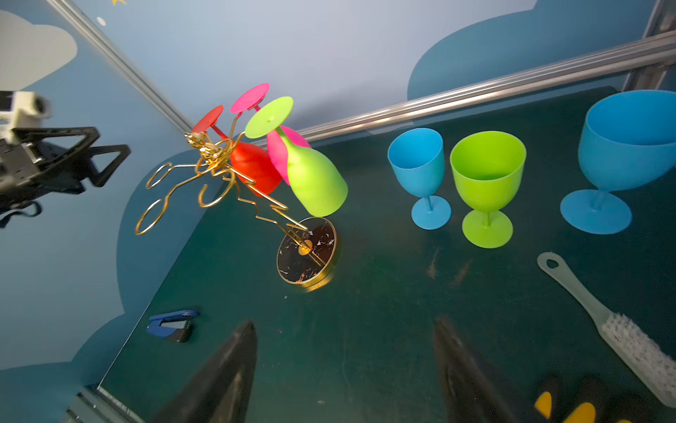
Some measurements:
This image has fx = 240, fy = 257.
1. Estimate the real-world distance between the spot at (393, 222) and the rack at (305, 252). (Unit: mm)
Around 204 millimetres.
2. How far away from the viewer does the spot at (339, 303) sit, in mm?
It's roughly 448 millimetres from the lens.
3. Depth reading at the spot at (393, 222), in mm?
The spot at (393, 222) sits about 499 millimetres away.
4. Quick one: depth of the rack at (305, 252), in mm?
It's 529 millimetres away.
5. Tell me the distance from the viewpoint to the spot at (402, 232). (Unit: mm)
Close to 477 millimetres.
